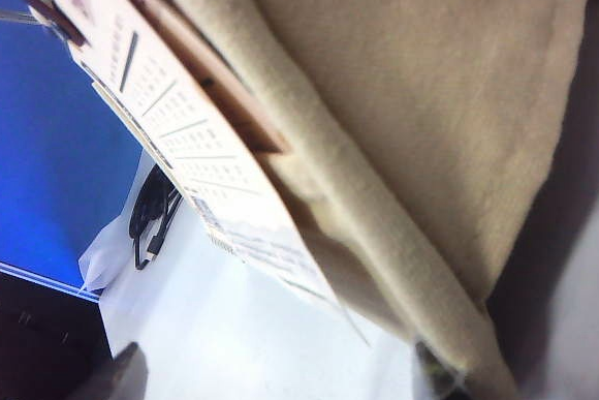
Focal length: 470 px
**Identify whether the end effector should move up or down in the wrist image to point at the canvas @ (399, 93). Answer in JSON.**
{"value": "up"}

**what sideways move puts the gripper in line with the canvas @ (399, 93), in m? Answer in JSON. Use signs: + is right.**
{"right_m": 0.025}

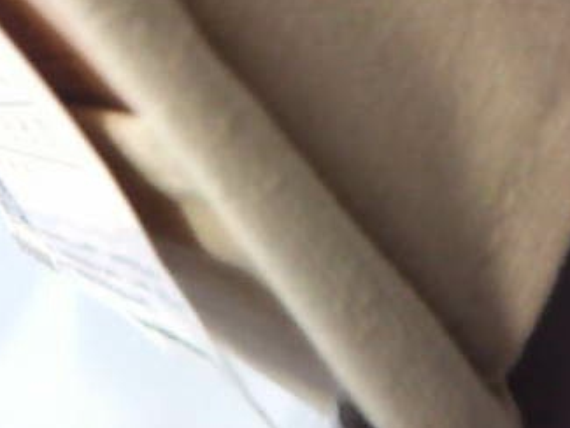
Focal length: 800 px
**Identify whether the end effector should move up or down in the wrist image to point at the canvas @ (397, 32). Answer in JSON.**
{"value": "up"}

**what sideways move puts the gripper in line with the canvas @ (397, 32), in m? Answer in JSON. Use signs: + is right.**
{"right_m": 0.034}

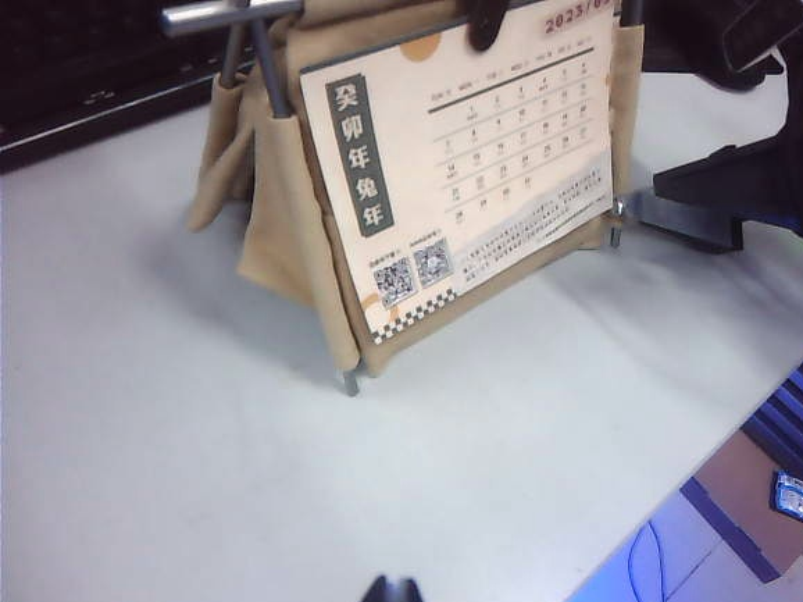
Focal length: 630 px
**Identify whether the end effector should move up or down in the wrist image to point at the page @ (473, 167). Answer in JSON.**
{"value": "up"}

**what sideways move puts the gripper in line with the page @ (473, 167), in m? Answer in JSON. Count right as positive.**
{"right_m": 0.014}

